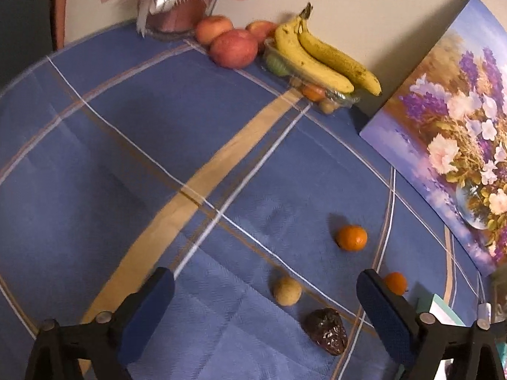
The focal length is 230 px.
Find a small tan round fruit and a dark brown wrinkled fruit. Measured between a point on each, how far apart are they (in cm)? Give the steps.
Small tan round fruit: pixel (287, 290), depth ~ 18.6 cm
Dark brown wrinkled fruit: pixel (327, 330), depth ~ 17.3 cm
Gap across the image ~ 5.1 cm
Depth gap = 18.6 - 17.3 = 1.3 cm
Straight-line distance = sqrt(gap across the image**2 + depth gap**2) = sqrt(5.1**2 + 1.3**2) = 5.3 cm
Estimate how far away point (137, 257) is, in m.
0.166
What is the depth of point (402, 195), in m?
0.350
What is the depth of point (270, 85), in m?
0.341
